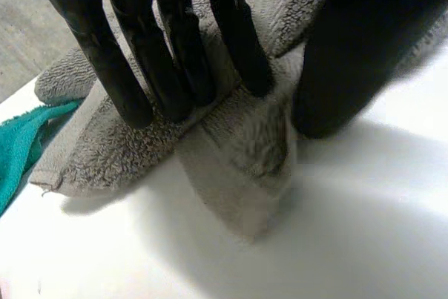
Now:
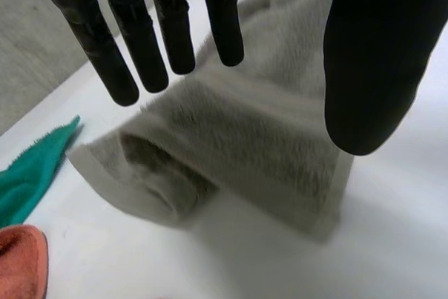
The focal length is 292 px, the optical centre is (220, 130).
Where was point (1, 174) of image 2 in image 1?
out of view
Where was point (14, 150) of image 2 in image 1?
out of view
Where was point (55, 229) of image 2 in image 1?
[19, 269]
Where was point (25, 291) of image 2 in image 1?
out of view
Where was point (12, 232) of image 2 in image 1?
out of view
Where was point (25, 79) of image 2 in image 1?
[4, 57]
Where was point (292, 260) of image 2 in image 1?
out of view
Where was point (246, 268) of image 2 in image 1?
out of view
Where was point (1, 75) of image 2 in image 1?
out of view
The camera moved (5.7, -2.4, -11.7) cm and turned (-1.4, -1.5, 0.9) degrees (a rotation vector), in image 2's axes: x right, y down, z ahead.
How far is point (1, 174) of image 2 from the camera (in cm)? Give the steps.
Match in image 1: out of view, so can't triangulate
Depth by eye ≈ 33.3 cm
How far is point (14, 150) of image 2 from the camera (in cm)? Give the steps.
Match in image 1: out of view, so can't triangulate
Depth by eye ≈ 50.2 cm
